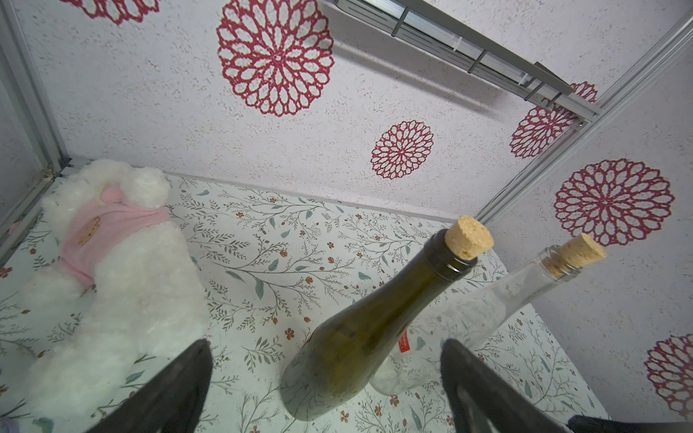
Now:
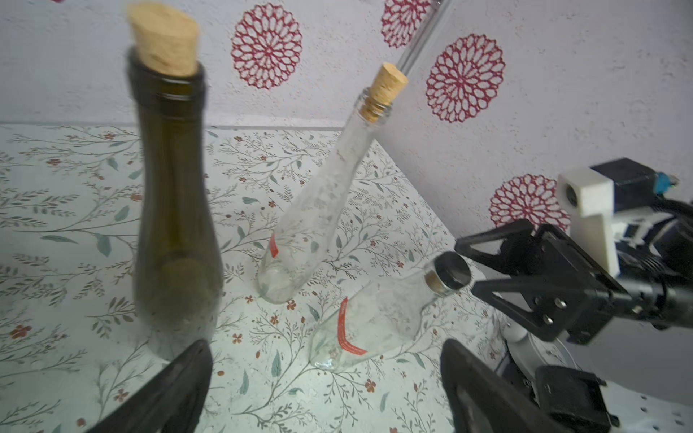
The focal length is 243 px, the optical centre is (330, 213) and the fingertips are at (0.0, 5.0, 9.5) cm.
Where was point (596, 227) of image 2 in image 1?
out of view
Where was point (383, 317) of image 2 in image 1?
out of view
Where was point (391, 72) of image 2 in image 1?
[590, 245]
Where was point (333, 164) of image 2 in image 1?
[499, 296]
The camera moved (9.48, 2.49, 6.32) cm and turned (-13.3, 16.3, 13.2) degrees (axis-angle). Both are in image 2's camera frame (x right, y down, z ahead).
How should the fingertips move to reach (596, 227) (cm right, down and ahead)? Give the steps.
Match in image 1: out of view, so can't triangulate
Estimated depth ~ 21.2 cm
Right of the camera ~ 23.4 cm
Down from the camera ~ 1.2 cm
From the fingertips = (right, down, depth) - fingertips = (23.4, 1.2, 21.2) - (0.0, 5.0, 9.5) = (23.4, -3.8, 11.7) cm
Between the fingers? no
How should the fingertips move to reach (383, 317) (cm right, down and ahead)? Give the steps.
Match in image 1: out of view, so can't triangulate
Estimated depth ~ 24.8 cm
Right of the camera ~ 5.5 cm
Down from the camera ~ 10.0 cm
From the fingertips = (right, down, depth) - fingertips = (5.5, 10.0, 24.8) - (0.0, 5.0, 9.5) = (5.5, 5.0, 15.3) cm
Between the fingers? no
